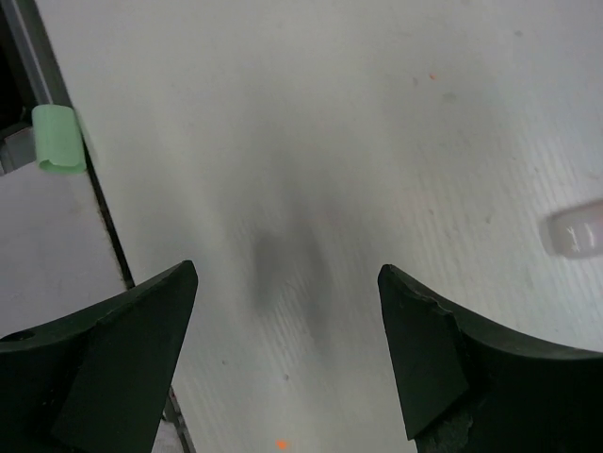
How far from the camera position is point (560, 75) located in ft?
0.597

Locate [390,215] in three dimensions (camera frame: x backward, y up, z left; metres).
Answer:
(-0.197, 0.009, -0.047)

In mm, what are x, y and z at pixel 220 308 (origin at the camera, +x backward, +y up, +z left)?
(-214, -44, 47)

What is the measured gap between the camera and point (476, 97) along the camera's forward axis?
0.188 metres

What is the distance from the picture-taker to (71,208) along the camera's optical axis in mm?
222

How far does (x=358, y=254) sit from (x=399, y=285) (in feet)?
0.265

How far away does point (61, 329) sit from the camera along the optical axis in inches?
3.17

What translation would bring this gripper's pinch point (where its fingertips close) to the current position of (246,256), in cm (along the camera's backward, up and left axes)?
(-6.1, 0.3, 2.5)

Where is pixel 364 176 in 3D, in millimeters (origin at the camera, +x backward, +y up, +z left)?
(-198, 30, -33)

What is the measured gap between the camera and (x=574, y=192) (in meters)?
0.184

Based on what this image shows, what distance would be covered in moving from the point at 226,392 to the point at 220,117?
15.9 centimetres

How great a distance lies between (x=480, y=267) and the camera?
0.630ft

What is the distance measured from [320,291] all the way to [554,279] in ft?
0.395

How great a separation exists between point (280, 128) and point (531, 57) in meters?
0.133

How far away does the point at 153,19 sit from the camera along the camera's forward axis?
0.211 m

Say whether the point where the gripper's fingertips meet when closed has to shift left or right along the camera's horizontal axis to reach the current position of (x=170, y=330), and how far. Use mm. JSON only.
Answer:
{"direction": "left", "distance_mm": 37}

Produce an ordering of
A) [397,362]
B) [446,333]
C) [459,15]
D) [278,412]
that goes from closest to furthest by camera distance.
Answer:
[446,333] < [397,362] < [459,15] < [278,412]

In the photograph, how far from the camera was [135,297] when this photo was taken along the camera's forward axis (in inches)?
4.05

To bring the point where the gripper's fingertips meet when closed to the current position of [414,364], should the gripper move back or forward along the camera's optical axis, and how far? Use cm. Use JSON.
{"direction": "back", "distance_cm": 4.4}

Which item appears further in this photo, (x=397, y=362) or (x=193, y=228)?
(x=193, y=228)

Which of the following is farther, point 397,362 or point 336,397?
point 336,397

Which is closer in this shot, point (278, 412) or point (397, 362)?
point (397, 362)

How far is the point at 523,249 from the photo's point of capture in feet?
0.618

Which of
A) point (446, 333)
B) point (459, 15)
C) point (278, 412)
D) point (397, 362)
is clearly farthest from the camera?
point (278, 412)

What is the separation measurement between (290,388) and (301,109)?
0.156 meters

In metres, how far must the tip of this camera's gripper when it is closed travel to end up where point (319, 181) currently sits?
0.070

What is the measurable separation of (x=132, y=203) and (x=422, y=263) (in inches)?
6.68
